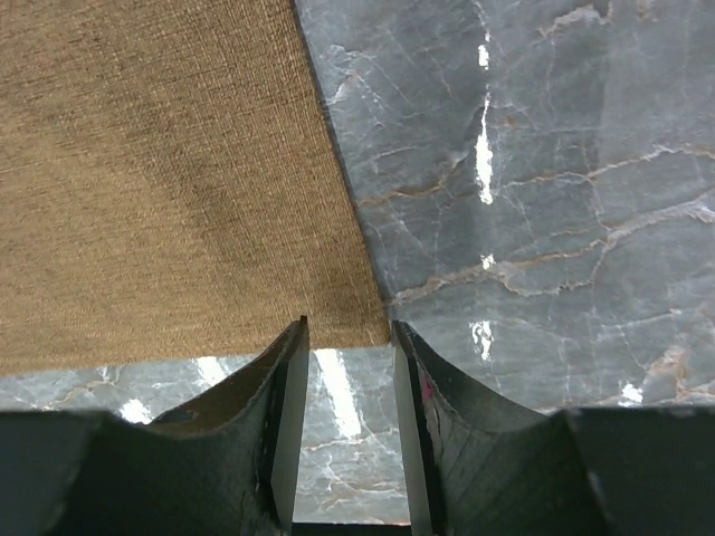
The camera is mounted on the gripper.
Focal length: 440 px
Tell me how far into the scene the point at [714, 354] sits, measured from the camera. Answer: 5.9 in
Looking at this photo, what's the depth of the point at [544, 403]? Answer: 6.8 in
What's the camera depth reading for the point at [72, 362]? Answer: 7.7 in
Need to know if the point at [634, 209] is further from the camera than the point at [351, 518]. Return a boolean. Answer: false
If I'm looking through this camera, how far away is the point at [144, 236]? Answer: 6.0 in
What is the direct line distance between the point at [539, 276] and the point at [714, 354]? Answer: 2.8 in
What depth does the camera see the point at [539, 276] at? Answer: 5.6 in
